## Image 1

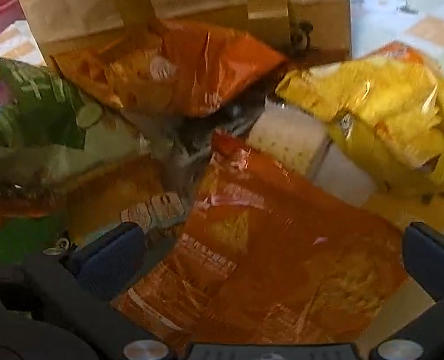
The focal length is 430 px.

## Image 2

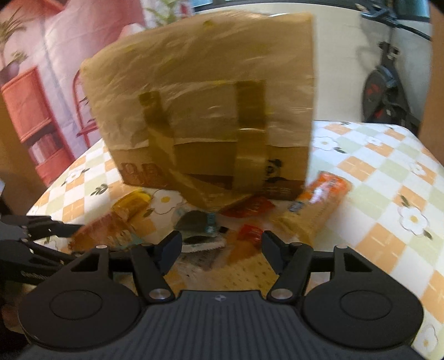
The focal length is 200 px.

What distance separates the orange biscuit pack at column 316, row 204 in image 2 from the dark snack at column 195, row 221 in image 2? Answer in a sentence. Measured point to point, the orange biscuit pack at column 316, row 204 in image 2 and the dark snack at column 195, row 221 in image 2 are 0.139 metres apart.
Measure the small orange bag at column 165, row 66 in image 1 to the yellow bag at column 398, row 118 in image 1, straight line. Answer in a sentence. Measured in 3D, the distance from the small orange bag at column 165, row 66 in image 1 to the yellow bag at column 398, row 118 in image 1 is 0.134 metres.
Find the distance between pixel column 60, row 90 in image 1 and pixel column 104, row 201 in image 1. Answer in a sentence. Between pixel column 60, row 90 in image 1 and pixel column 104, row 201 in image 1, the distance is 0.086 metres.
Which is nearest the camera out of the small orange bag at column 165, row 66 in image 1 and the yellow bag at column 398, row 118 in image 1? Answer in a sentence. Of the small orange bag at column 165, row 66 in image 1 and the yellow bag at column 398, row 118 in image 1, the lower depth value goes to the yellow bag.
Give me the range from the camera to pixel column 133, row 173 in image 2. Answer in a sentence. Looking through the camera, pixel column 133, row 173 in image 2 is about 0.311 metres away.
